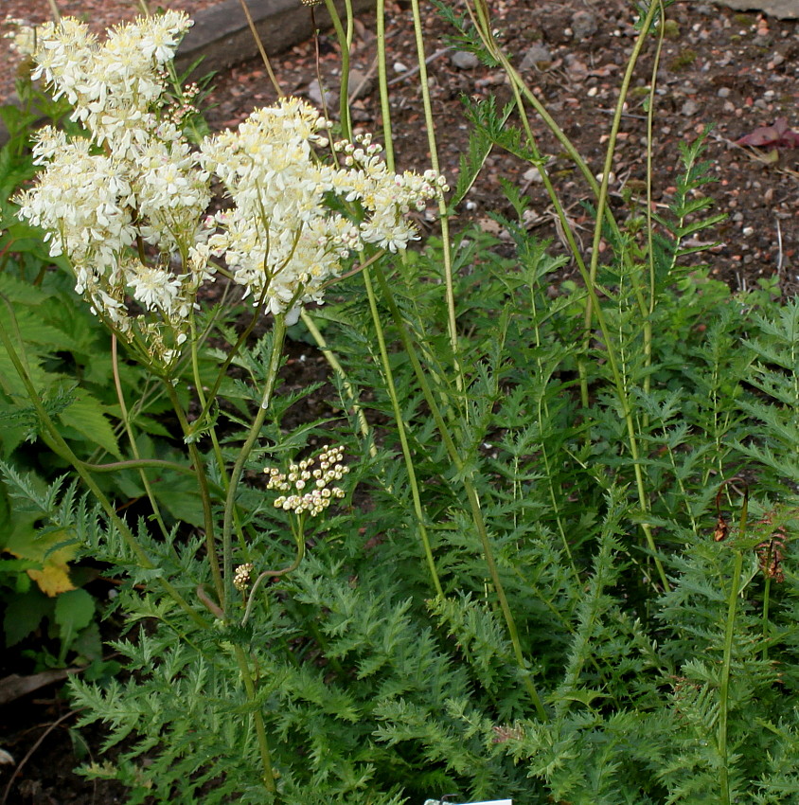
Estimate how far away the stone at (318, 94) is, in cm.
431.2
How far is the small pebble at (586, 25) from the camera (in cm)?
451.2
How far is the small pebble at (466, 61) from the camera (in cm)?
446.1
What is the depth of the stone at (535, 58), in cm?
441.8
